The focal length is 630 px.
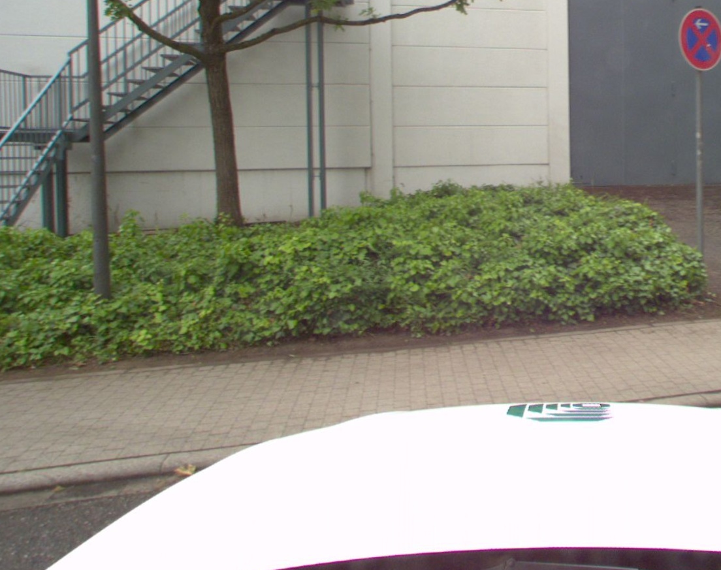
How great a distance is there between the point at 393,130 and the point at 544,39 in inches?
137

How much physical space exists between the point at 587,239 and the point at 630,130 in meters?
7.41

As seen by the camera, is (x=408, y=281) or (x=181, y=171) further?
(x=181, y=171)

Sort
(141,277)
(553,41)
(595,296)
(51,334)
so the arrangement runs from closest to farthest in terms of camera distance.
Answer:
(595,296), (51,334), (141,277), (553,41)

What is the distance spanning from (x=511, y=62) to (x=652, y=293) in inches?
299

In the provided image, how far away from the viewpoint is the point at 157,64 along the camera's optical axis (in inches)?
420

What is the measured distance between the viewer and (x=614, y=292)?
534 cm

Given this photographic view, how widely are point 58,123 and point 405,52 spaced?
5812 mm

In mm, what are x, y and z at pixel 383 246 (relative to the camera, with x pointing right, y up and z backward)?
(243, 344, -6089)

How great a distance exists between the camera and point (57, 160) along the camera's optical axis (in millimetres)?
10778

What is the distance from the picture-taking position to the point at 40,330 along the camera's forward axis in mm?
5848

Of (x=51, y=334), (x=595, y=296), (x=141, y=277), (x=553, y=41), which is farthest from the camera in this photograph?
(x=553, y=41)

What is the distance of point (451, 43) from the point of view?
38.2 feet

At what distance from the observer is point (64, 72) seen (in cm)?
1209

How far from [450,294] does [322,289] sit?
1.02m

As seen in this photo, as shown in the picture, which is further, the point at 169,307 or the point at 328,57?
the point at 328,57

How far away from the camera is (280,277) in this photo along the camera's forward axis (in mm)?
5800

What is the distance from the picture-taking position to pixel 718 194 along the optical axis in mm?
10066

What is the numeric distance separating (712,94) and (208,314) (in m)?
10.9

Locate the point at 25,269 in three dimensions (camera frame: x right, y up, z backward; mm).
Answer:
(-2728, 206, -6602)

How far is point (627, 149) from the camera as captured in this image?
11830mm

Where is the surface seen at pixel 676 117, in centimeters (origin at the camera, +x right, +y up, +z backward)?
(642, 328, -1168)

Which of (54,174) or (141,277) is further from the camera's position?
(54,174)
